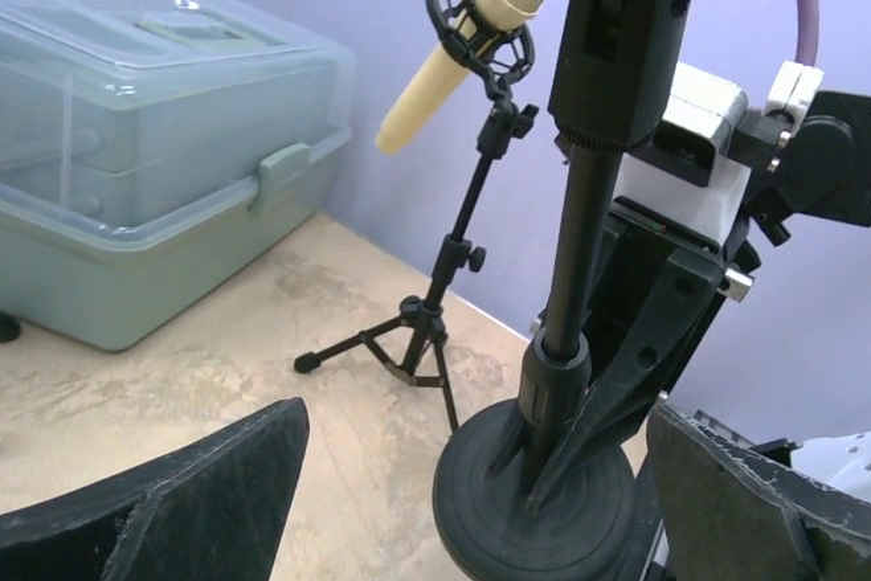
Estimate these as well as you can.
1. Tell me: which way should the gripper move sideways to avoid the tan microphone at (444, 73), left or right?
right
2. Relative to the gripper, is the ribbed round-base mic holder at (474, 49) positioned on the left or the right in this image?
left
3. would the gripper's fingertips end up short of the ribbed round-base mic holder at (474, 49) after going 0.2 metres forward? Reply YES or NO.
YES
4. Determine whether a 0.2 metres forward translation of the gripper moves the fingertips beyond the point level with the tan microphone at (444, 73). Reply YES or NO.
NO
